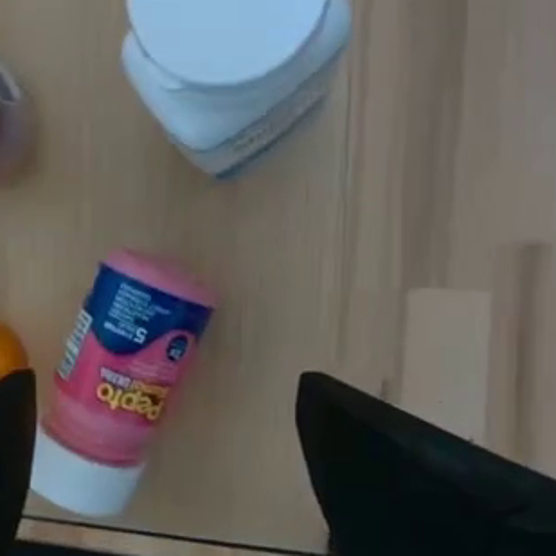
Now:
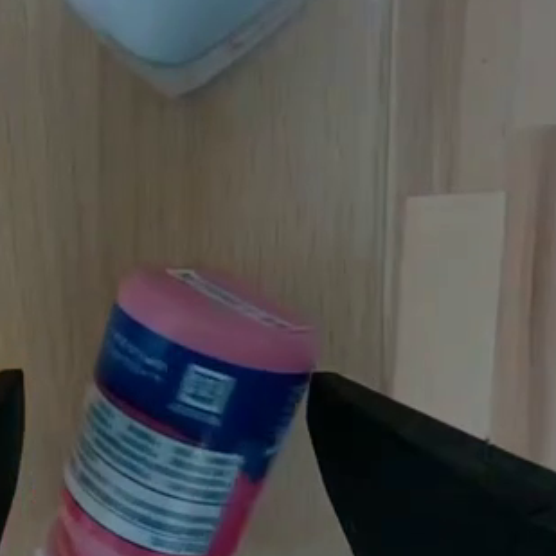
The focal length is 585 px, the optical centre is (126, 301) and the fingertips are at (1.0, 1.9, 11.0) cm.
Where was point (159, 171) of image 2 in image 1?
[201, 222]
